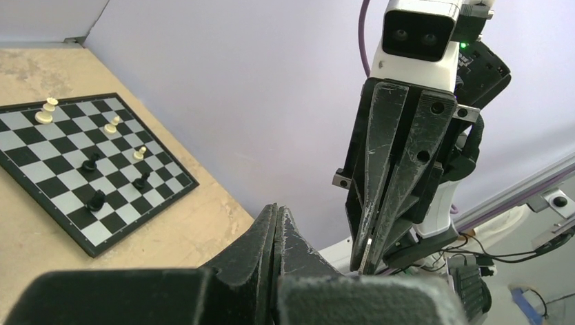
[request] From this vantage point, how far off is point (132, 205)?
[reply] Approximately 59.7 cm.
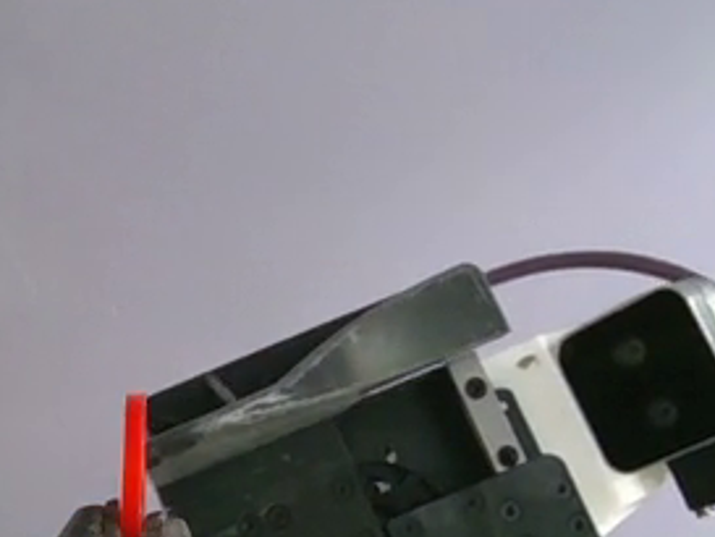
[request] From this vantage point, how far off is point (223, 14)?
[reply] Approximately 78.3 cm.
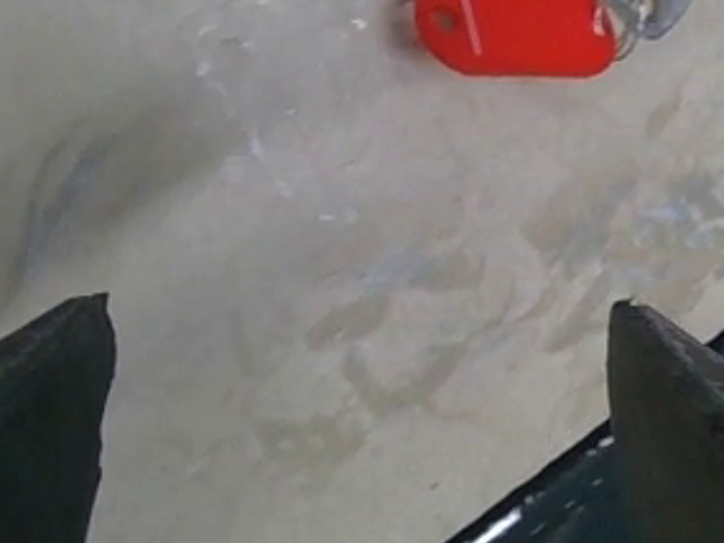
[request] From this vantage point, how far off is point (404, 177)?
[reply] Approximately 22.0 cm.
